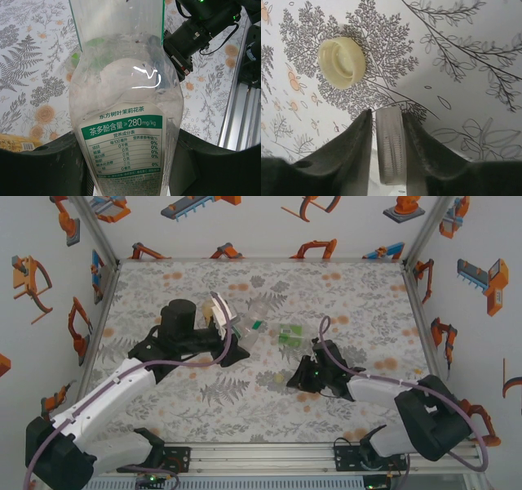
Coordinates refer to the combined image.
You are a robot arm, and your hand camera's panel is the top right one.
Determine the axial distance between the fingertips and the pale yellow-green bottle cap at <340, 62>. Give it in mm.
36 mm
How much space is there between your fingertips and the white ribbed bottle cap at <390, 151> (mm)?
23 mm
Looking at the image, how far left or right of the fingertips is the pale yellow-green bottle cap at <340, 62> (mm)?
left 29 mm
